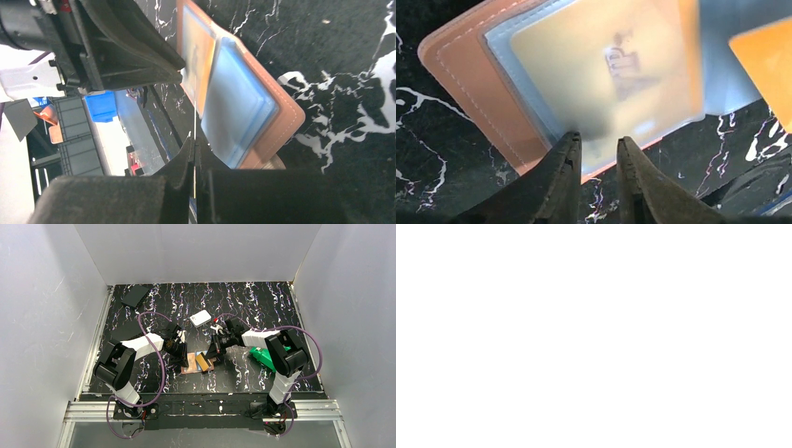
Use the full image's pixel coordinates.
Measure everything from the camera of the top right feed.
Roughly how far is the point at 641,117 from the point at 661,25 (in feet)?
0.14

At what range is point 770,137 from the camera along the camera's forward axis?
25.4 centimetres

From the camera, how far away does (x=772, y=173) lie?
0.31m

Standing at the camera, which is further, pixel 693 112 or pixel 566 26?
pixel 693 112

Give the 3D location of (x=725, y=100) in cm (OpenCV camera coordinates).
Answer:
(5.3, -0.5, 16.6)

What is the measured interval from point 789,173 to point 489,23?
0.987ft

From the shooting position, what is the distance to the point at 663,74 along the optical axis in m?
0.14

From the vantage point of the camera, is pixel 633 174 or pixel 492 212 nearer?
pixel 492 212

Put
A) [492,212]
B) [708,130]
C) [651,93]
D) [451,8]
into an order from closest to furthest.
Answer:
[492,212] → [451,8] → [651,93] → [708,130]

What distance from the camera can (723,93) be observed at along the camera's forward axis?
0.16 metres

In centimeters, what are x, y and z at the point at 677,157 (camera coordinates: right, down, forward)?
(4.3, 2.3, 21.3)

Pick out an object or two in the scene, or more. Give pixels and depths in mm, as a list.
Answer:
- card holder [483, 65]: 112 mm

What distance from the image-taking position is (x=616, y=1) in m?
0.11

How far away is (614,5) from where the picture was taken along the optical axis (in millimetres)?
114

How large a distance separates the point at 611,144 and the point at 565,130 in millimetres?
25

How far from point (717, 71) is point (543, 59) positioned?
0.07 metres

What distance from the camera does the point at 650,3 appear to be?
0.12 meters

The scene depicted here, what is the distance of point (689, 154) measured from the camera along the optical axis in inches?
8.48
